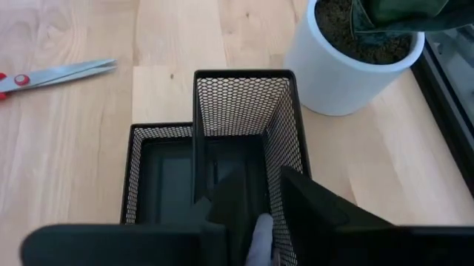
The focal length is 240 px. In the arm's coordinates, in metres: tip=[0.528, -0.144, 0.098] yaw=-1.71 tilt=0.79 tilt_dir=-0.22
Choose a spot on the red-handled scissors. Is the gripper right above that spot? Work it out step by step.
Red-handled scissors: pixel (35, 80)
Going straight down, the gripper lands at: (241, 204)
Gap right in the image ≈ -0.188 m
Gap up in the image ≈ 0.105 m
Image right, in the arm's axes = (cos(yaw), sin(yaw)) = (cos(-1.71), sin(-1.71)) = (-0.139, -0.990)
Image up, in the arm's axes = (-sin(yaw), cos(yaw)) = (0.990, -0.139)
Move = gap right × image right + gap up × image up = -0.188 × (-0.139, -0.990) + 0.105 × (0.990, -0.139) = (0.130, 0.172) m
Goal = tip + move = (0.528, -0.144) + (0.130, 0.172) = (0.658, 0.028) m
Distance to move = √(0.130² + 0.172²) = 0.216 m
Lined up (within 0.02 m)? 0.216 ≥ 0.02, so no
